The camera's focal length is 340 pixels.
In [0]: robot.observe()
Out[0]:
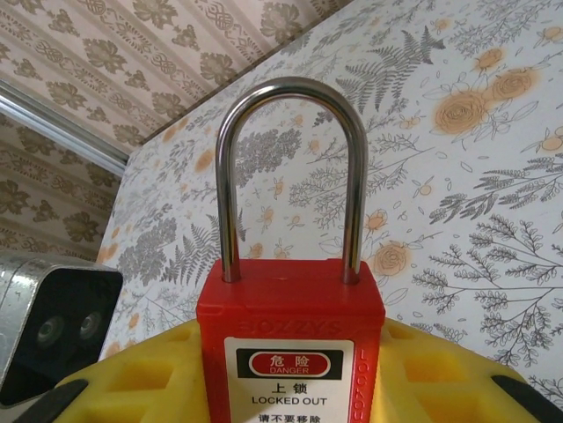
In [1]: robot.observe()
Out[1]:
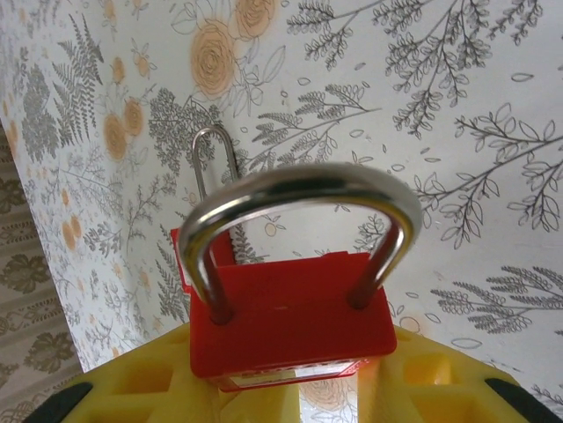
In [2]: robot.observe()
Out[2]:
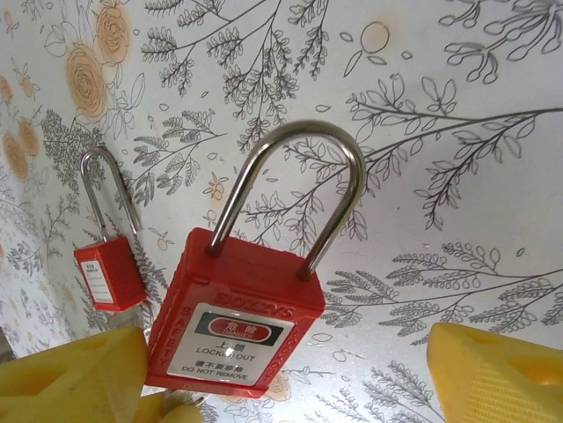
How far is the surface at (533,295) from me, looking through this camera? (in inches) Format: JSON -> {"value_in": 4.1}
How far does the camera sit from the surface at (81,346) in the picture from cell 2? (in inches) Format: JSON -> {"value_in": 3.1}
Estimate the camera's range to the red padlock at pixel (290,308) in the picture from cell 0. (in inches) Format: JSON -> {"value_in": 2.8}
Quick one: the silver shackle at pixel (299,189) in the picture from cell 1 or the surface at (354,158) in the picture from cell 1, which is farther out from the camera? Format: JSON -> {"value": "surface at (354,158) in the picture from cell 1"}
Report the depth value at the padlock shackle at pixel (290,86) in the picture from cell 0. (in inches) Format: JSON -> {"value_in": 2.6}
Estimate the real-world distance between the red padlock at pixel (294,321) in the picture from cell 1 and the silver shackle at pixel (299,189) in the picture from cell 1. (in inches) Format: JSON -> {"value_in": 1.3}
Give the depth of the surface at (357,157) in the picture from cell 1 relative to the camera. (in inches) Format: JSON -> {"value_in": 6.0}
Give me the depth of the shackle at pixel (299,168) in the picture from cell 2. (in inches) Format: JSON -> {"value_in": 5.3}
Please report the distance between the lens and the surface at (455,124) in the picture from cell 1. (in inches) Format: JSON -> {"value_in": 4.9}
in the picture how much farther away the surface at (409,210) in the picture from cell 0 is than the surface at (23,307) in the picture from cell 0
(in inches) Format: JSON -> {"value_in": 7.0}
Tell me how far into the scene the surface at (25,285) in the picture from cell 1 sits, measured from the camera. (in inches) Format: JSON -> {"value_in": 22.7}
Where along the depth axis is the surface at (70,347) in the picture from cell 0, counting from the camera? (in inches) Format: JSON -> {"value_in": 4.9}
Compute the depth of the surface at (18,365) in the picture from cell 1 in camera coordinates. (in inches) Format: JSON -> {"value_in": 21.5}
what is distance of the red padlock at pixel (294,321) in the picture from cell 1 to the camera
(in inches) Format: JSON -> {"value_in": 2.6}
